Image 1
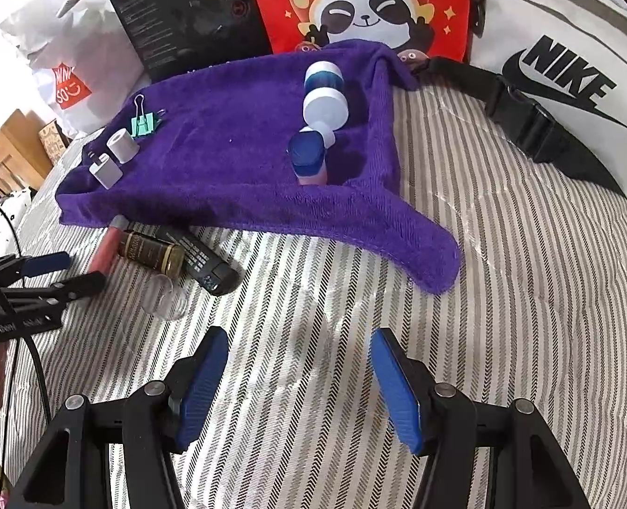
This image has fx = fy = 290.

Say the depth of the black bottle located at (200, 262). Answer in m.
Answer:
0.170
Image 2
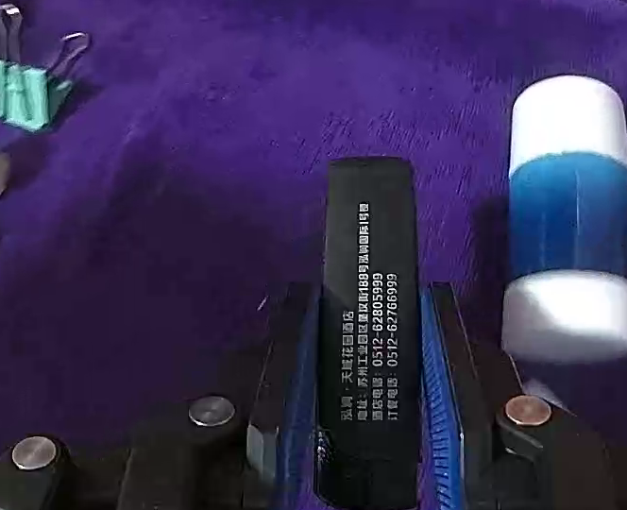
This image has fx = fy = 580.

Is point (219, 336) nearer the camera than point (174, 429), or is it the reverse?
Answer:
point (174, 429)
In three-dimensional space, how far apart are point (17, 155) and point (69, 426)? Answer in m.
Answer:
0.121
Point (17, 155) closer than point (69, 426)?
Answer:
no
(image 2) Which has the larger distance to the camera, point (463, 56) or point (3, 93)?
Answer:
point (3, 93)
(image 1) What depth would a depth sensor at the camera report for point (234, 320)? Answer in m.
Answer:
0.160
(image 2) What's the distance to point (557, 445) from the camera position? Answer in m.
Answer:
0.072
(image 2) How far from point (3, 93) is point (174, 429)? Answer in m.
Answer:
0.215
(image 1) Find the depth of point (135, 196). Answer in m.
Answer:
0.180
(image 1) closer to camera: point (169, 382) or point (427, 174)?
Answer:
point (169, 382)
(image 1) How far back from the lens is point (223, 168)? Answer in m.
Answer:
0.222
